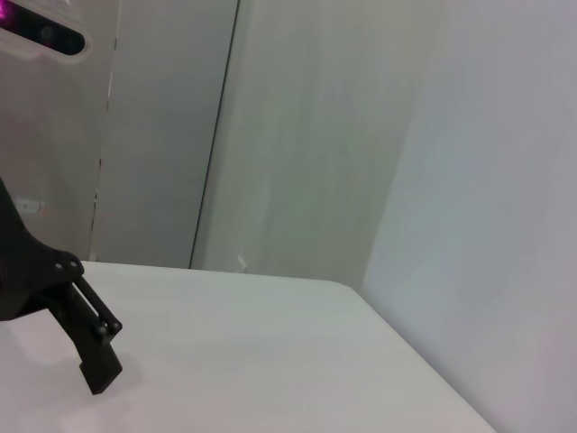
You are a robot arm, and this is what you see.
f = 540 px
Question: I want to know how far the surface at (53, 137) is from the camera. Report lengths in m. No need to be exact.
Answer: roughly 1.2 meters

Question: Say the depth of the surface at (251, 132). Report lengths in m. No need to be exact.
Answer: roughly 1.2 meters

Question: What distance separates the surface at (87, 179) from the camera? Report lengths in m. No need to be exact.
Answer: roughly 1.3 meters

